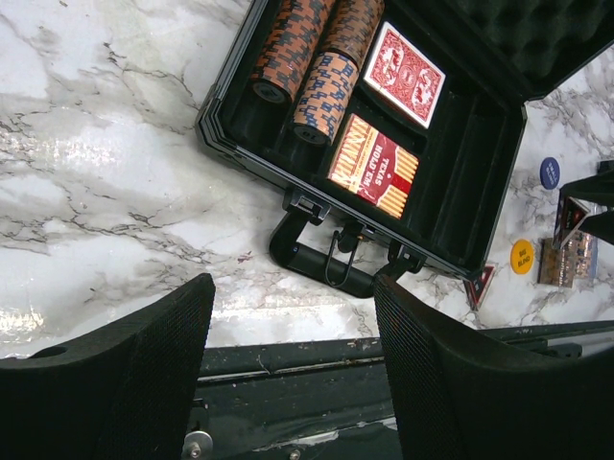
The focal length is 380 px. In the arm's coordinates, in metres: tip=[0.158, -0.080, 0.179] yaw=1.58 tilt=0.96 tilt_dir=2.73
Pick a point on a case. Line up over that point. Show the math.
Case: pixel (502, 52)
Going straight down, the gripper lands at: (192, 253)
Error right in the picture ≈ 0.298 m
Error up in the picture ≈ 0.200 m
Picture right, in the arm's axes = (cos(yaw), sin(yaw)) = (cos(1.58), sin(1.58)) = (-0.009, 1.000)
Picture up, in the arm's axes = (-sin(yaw), cos(yaw)) = (-1.000, -0.009)
Move = error right * picture right + error up * picture up = 0.298 * (-0.009, 1.000) + 0.200 * (-1.000, -0.009) = (-0.203, 0.296) m
New position = tip + move = (0.158, -0.080) + (-0.203, 0.296) = (-0.045, 0.216) m
Distance to move = sqrt((-0.203)^2 + 0.296^2) = 0.359 m
Lined up before moving (within 0.02 m)? 0.359 >= 0.02, so no
